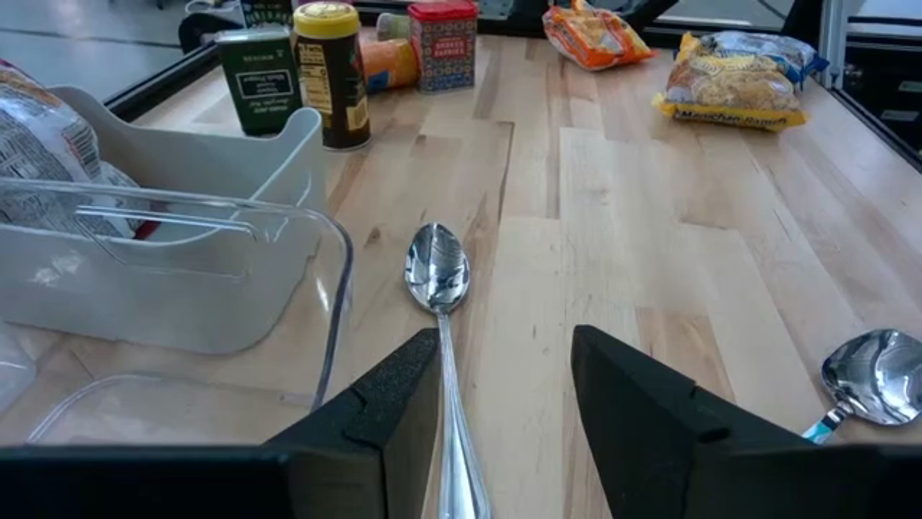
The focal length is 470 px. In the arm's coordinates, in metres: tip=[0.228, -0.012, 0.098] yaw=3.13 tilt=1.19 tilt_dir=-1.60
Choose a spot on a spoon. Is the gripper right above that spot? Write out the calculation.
Spoon: at (437, 274)
Going straight down, the gripper lands: below the picture
Offset right in the picture ≈ -0.025 m
Offset up in the picture ≈ 0.130 m
Picture right, in the arm's axes = (cos(yaw), sin(yaw)) = (cos(3.13), sin(3.13)) = (-1.000, 0.012)
Picture up, in the arm's axes = (-sin(yaw), cos(yaw)) = (-0.012, -1.000)
Move = offset right · picture right + offset up · picture up = -0.025 · (-1.000, 0.012) + 0.130 · (-0.012, -1.000) = (0.023, -0.130) m
Goal = tip + move = (0.228, -0.012) + (0.023, -0.130) = (0.251, -0.142) m
Distance to move = √(0.023² + (-0.130)²) = 0.132 m
Lined up (within 0.02 m)? 0.132 ≥ 0.02, so no
